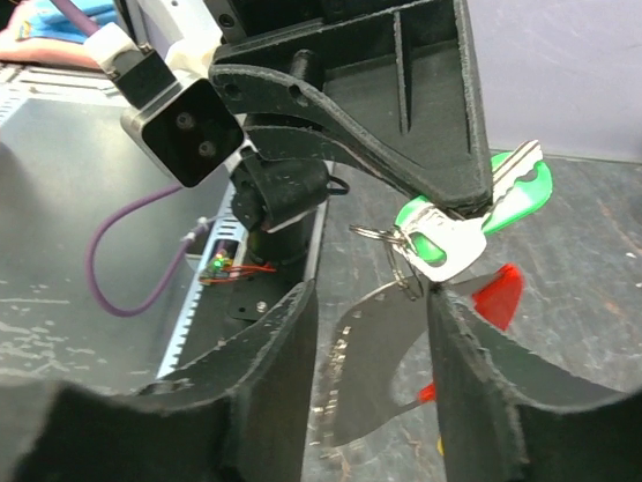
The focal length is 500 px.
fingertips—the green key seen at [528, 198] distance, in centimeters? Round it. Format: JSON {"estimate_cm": 5}
